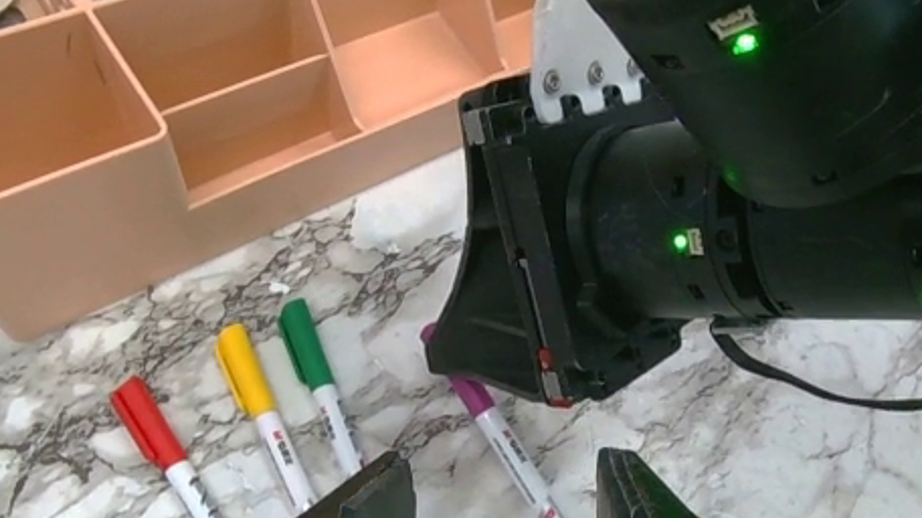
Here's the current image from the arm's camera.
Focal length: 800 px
(1) Along the gripper's pointing direction, how far is the fingertip plane from the purple cap at pixel (468,397)?
Solution: roughly 120 millimeters
(2) Along the gripper's pointing direction, how far is the fingertip plane from the pen at pixel (136,407)?
Solution: roughly 107 millimeters
(3) By how much, and which way, is the pen at pixel (136,407) off to the side of the gripper?
Solution: left by 151 millimeters
(4) Sideways move to line up with the purple cap at pixel (468,397), please.
Solution: left by 22 millimeters
